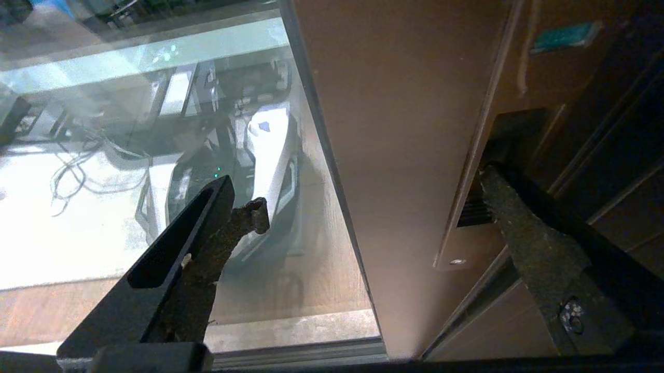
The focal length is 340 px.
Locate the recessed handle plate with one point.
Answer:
(469, 207)

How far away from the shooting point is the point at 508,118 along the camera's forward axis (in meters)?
0.133

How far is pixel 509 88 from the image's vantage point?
0.404 feet
